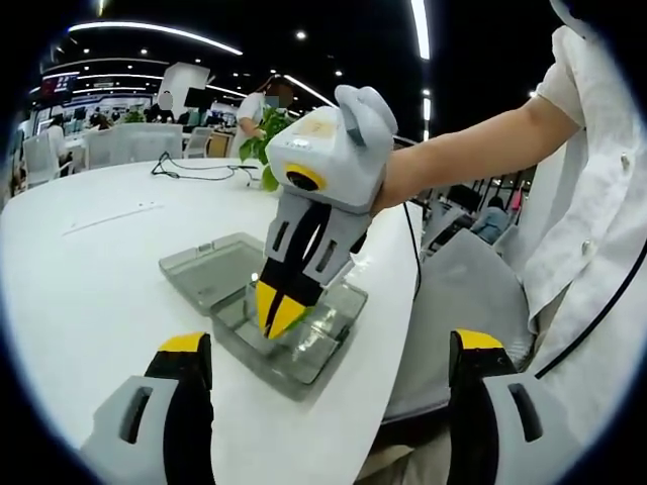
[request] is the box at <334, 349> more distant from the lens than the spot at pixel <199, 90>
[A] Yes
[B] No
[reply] [B]
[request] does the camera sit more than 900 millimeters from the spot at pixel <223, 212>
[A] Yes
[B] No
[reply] [B]
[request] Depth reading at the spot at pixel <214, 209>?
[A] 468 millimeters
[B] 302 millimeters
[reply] [A]
